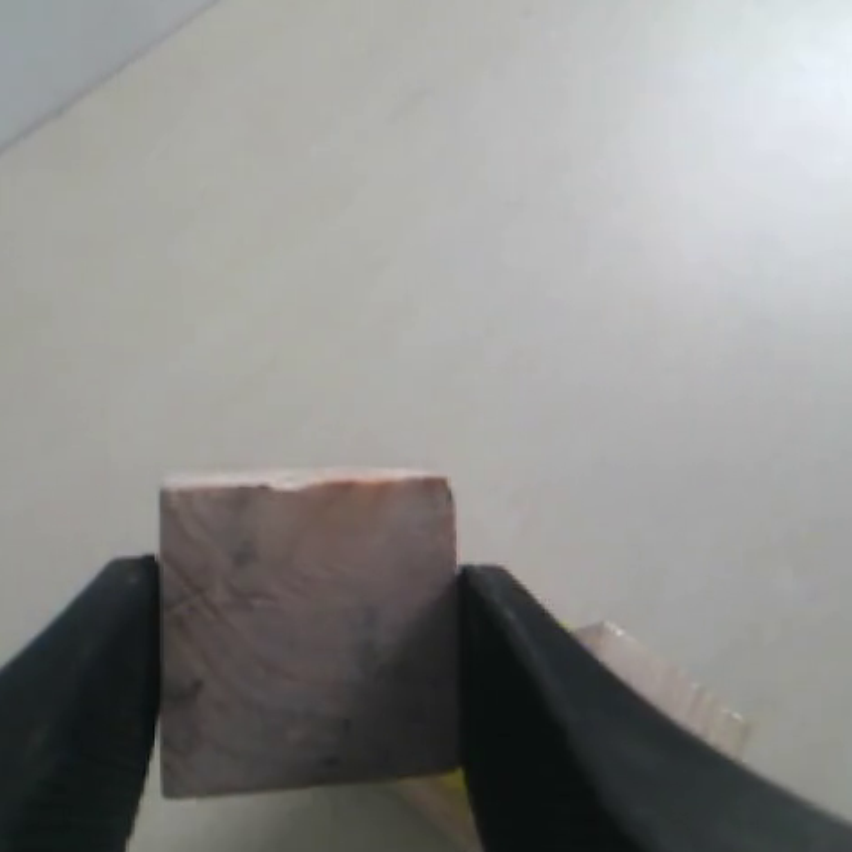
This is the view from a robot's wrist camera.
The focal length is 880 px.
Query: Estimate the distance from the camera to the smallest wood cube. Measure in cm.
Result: ~10.0cm.
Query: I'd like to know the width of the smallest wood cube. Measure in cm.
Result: ~3.7cm.
